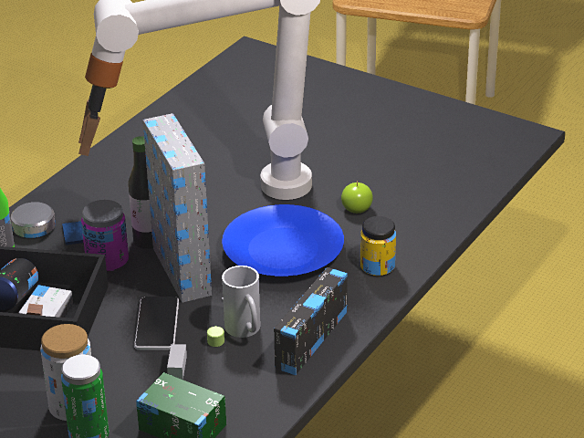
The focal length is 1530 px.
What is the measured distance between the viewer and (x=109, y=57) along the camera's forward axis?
9.581 ft

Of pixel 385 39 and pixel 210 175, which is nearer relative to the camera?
pixel 210 175

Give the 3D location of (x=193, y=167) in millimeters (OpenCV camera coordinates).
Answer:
(-172, -91, 2689)

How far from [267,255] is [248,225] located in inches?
3.69

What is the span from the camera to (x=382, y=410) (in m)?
3.58

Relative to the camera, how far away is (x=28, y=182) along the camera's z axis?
438.4cm

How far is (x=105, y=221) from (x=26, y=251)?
0.515ft

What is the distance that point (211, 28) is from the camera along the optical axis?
5.13 metres

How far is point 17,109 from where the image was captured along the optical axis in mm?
4717

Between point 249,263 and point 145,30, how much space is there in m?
0.48

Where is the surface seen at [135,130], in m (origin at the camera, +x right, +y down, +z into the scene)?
(-0.342, -0.193, 3.345)

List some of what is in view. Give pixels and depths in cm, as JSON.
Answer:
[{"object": "can", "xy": [16, 282], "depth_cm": 276.3}]

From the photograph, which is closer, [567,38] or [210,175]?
[210,175]

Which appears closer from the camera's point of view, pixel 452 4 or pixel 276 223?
pixel 276 223

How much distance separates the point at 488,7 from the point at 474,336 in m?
0.99

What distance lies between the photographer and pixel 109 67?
2928 mm

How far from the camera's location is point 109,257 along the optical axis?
9.529 feet

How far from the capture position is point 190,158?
8.876 feet
